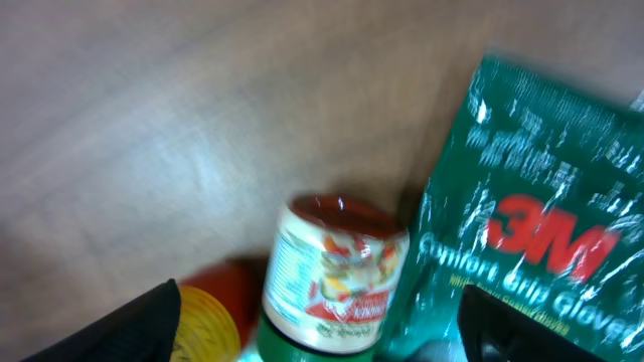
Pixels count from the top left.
what's the side-to-side gap from the fingers to the green pouch
right by 10.6 cm

How far does the hand need to go straight ahead to be even with the green pouch?
6.9 cm

